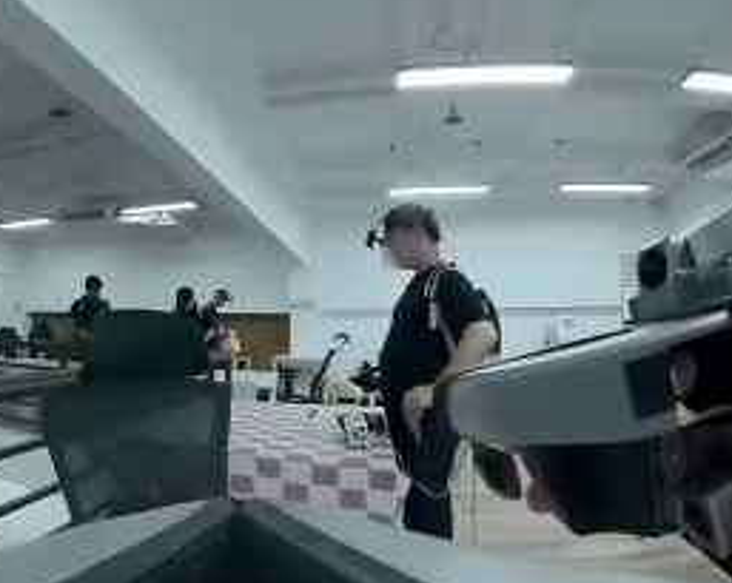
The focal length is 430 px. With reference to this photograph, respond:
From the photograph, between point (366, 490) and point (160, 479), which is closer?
point (160, 479)

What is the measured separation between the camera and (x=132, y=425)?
0.89 meters

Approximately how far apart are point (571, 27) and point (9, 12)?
13.022 ft

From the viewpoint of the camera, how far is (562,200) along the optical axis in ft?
20.62

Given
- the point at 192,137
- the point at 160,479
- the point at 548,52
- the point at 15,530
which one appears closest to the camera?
the point at 160,479

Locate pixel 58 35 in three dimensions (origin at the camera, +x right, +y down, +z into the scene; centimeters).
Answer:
(-97.0, -89.0, 106.1)

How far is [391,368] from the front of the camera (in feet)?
5.58

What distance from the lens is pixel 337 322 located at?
622.8 centimetres

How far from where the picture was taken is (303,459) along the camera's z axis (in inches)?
51.87

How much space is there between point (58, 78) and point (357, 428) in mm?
1764

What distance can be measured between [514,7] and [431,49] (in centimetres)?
80.0

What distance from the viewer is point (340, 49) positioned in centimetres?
351.3

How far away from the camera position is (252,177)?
3.48 meters

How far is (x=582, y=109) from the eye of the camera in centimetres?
454.0

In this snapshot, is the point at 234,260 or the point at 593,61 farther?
the point at 234,260

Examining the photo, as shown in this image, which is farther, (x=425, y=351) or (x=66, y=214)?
(x=66, y=214)

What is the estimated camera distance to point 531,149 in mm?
5524

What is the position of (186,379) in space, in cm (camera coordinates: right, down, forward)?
(-46.4, 23.9, 105.1)

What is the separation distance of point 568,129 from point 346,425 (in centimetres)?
488.7

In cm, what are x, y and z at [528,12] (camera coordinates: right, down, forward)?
(140.0, -217.5, 317.4)

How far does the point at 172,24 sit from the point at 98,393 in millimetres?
2045

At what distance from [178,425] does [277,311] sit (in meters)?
5.08

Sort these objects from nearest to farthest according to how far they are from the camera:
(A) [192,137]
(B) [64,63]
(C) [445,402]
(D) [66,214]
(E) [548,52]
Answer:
(C) [445,402], (B) [64,63], (A) [192,137], (E) [548,52], (D) [66,214]
